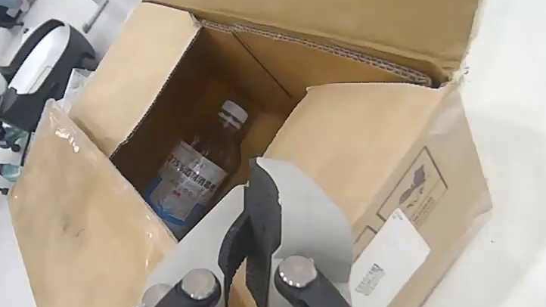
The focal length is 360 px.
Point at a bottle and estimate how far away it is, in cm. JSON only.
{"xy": [196, 167], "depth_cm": 36.4}
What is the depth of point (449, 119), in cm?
15.6
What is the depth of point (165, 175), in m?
0.365
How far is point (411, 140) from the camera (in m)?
0.151
